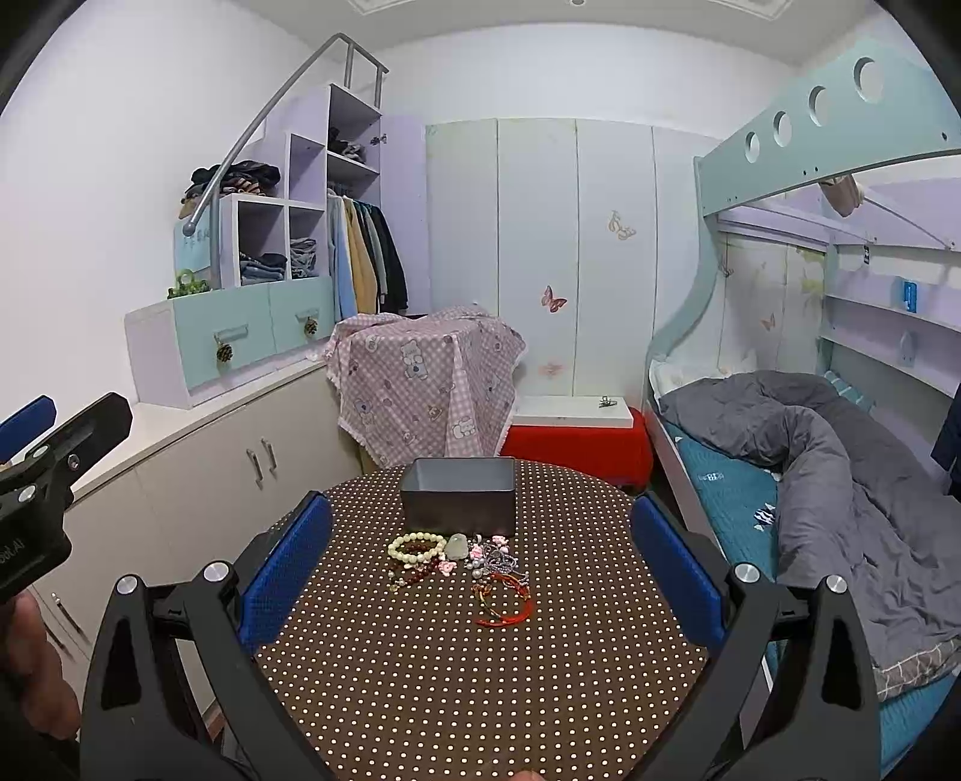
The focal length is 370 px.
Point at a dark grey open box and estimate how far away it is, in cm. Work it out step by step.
Position in the image: (460, 494)
Edge pixels: (400, 497), (515, 497)
Apparent size = 515 - 400 = 115 px
True size: about 14.0 cm
Distance = focal length * true size / apparent size = 370 * 14.0 / 115 = 45.0 cm
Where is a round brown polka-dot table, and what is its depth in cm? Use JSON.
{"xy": [457, 673], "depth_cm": 25.9}
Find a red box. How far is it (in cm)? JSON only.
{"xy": [577, 439], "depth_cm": 159.0}
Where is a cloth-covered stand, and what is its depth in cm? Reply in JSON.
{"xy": [421, 379], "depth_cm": 122.6}
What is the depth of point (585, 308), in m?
1.75
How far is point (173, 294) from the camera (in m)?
0.85
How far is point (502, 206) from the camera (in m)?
1.67
